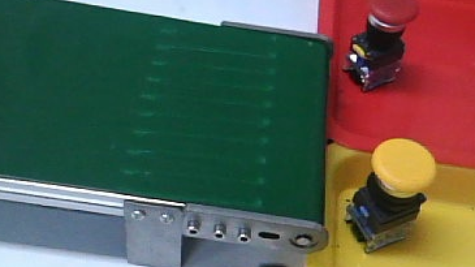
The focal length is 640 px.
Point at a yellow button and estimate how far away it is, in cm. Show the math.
Pixel: (404, 164)
Edge pixels: (372, 167), (435, 167)
Size in the image = 435 − 372 = 63 px
True size ≈ 3.6 cm
Distance = focal length × true size ÷ size in the image = 640 × 3.6 ÷ 63 = 36.6 cm
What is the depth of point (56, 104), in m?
0.383
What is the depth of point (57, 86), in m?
0.391
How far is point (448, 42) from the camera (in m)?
0.562
